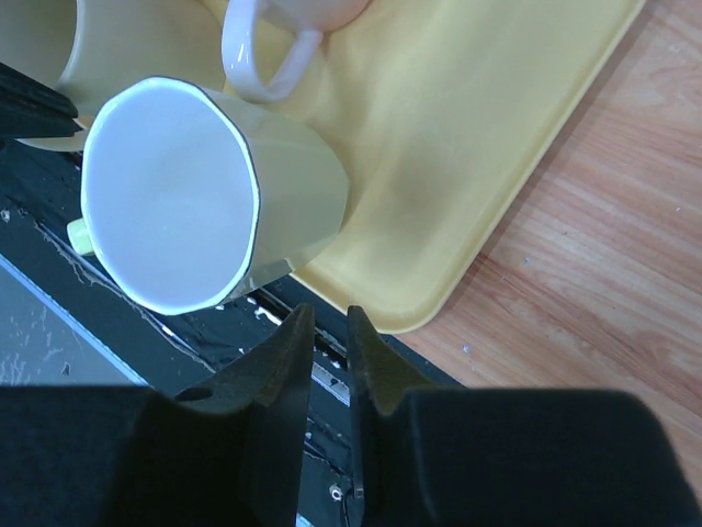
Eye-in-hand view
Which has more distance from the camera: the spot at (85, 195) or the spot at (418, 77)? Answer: The spot at (418, 77)
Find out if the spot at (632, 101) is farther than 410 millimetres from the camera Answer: No
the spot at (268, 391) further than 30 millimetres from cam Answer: Yes
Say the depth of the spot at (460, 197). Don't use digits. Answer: Two hundred twenty millimetres
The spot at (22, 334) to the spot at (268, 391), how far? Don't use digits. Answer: Four hundred nineteen millimetres
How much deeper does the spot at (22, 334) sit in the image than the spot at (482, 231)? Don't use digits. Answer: One hundred sixty-eight millimetres
